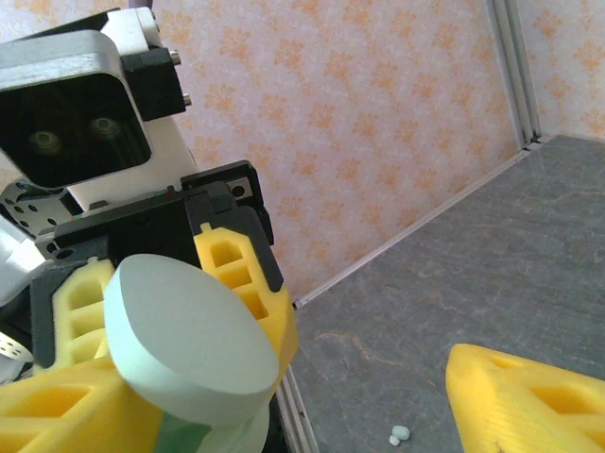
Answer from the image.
Query: How much distance separates the camera from point (x=253, y=200)? I need it in cm. Format: JSON
Result: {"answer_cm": 18.0}
Query: Depth estimate for point (x=163, y=432), please. I need it in cm. Format: JSON
Result: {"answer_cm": 8.4}
Query: depth from camera for point (x=32, y=413)
I need it in cm. Format: JSON
Result: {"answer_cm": 6.8}
Query: depth of point (x=130, y=361)
I need it in cm. Format: JSON
Result: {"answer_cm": 6.7}
